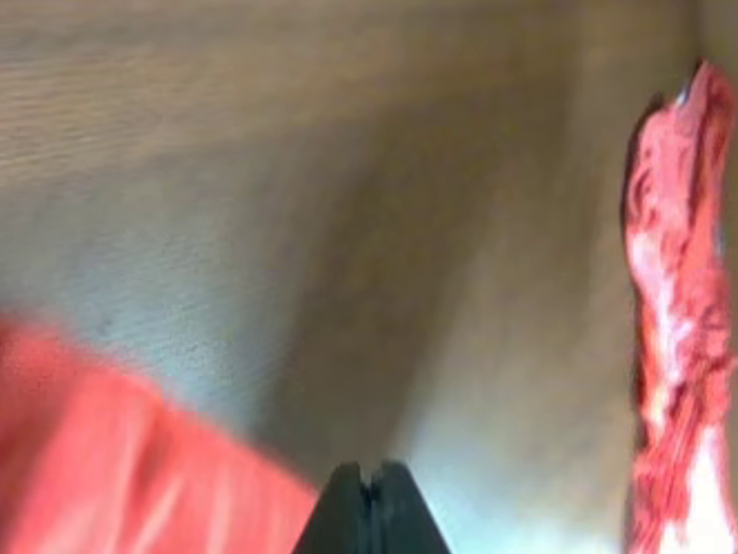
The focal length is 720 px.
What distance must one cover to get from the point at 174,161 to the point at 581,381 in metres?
0.379

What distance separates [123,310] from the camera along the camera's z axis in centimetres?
22.3

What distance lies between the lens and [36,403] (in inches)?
6.48

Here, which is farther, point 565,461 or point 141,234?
point 565,461

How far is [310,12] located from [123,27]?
0.088m

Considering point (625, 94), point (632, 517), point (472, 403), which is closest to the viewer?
point (472, 403)

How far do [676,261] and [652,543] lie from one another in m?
0.261

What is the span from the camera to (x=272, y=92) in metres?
0.269

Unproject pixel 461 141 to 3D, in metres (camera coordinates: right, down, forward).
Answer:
(0.049, -0.072, 0.378)

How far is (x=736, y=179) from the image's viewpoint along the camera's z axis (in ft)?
2.677

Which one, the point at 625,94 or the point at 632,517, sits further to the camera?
the point at 632,517

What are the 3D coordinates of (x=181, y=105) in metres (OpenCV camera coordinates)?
(-0.062, -0.056, 0.236)

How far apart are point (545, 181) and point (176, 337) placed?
298 millimetres

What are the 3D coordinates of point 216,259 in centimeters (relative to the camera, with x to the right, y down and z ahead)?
(-5.3, -0.6, 25.1)

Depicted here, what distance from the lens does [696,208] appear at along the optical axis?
741 mm

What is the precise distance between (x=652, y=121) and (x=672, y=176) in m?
0.070

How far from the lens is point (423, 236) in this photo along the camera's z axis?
0.352 meters

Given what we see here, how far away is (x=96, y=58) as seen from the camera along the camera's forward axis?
8.32 inches

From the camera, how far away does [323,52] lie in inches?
11.44

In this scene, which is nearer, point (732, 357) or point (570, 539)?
point (570, 539)

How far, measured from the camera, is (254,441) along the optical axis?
26.9cm

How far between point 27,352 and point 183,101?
0.330 feet

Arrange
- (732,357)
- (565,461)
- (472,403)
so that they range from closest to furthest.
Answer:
(472,403), (565,461), (732,357)
